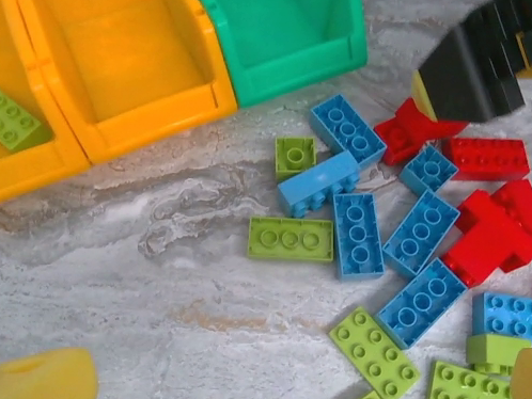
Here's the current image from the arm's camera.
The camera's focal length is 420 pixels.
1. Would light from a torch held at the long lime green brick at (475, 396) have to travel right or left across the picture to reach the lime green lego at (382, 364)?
left
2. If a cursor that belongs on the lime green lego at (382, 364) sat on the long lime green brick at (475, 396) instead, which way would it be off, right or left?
right
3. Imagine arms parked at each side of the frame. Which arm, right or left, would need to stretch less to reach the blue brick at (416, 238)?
right
